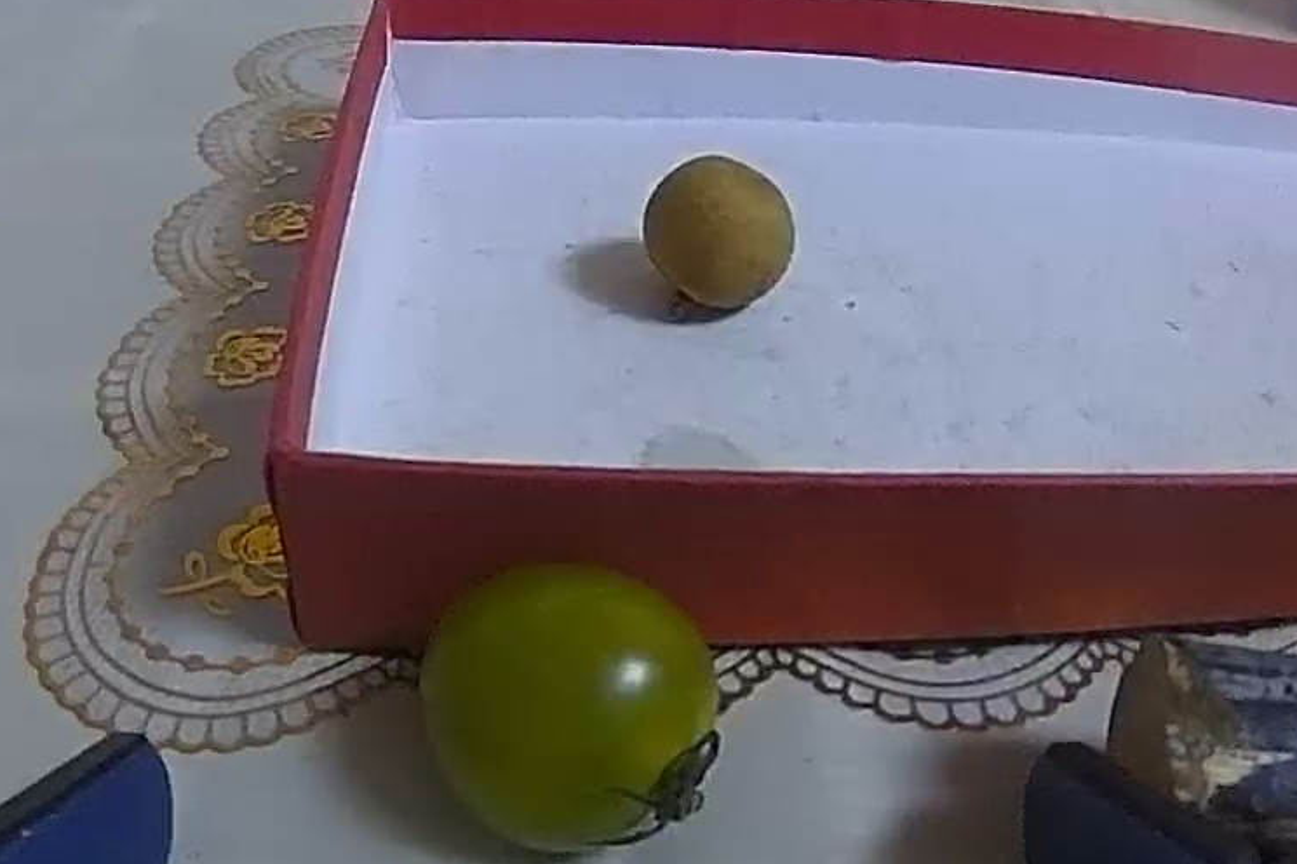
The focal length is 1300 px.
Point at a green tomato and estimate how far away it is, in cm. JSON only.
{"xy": [571, 706], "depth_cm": 13.7}
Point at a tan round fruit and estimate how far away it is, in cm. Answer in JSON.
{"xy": [718, 218], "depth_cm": 23.0}
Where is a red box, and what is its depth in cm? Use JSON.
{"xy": [1172, 281], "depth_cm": 26.7}
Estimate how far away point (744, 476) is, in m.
0.156
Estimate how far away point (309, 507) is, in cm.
15.7
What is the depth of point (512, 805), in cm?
13.9
